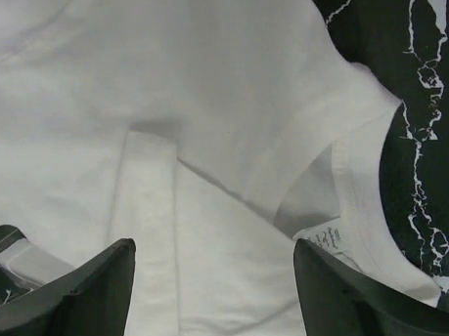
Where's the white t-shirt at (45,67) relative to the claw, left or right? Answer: left
